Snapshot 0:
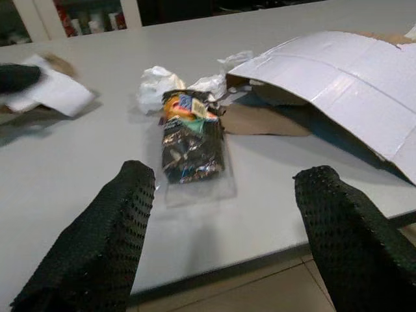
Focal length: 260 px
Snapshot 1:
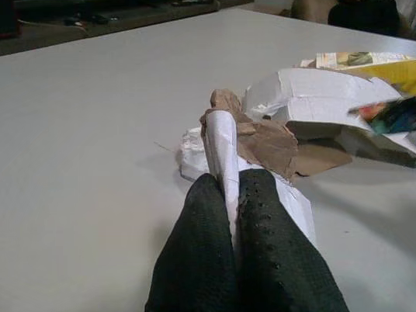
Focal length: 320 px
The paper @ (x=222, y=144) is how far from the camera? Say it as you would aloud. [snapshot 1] three inches
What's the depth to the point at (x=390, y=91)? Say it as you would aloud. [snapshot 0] eight inches
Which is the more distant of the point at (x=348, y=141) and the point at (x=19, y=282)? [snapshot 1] the point at (x=348, y=141)
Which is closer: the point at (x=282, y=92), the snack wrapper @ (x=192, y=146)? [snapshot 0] the snack wrapper @ (x=192, y=146)
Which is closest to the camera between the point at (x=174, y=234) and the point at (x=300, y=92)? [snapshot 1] the point at (x=174, y=234)
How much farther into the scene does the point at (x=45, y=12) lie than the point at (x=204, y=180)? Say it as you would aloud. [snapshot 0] thirty-one inches
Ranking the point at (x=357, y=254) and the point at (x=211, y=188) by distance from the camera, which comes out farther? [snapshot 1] the point at (x=357, y=254)
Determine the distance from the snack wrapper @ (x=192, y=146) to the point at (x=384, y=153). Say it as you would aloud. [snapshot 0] five inches
